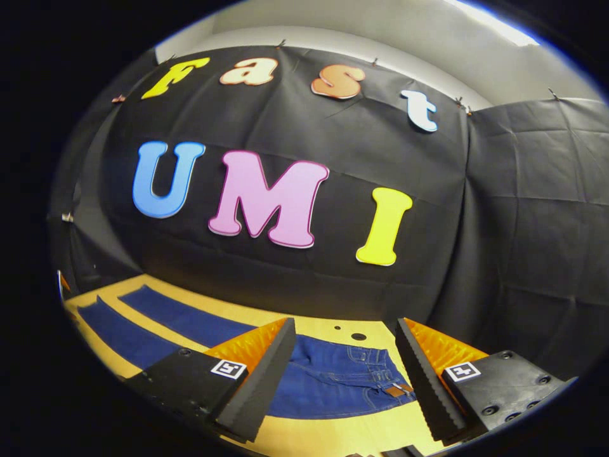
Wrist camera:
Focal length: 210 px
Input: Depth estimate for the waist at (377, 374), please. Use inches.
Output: Approximately 13.7 inches
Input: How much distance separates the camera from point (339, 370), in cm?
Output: Approximately 37.6 centimetres
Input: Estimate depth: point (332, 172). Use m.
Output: Approximately 0.620 metres
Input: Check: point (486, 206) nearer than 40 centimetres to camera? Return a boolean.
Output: False
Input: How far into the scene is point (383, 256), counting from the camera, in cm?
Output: Approximately 65.4 centimetres
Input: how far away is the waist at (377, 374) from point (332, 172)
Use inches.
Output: Approximately 26.3 inches
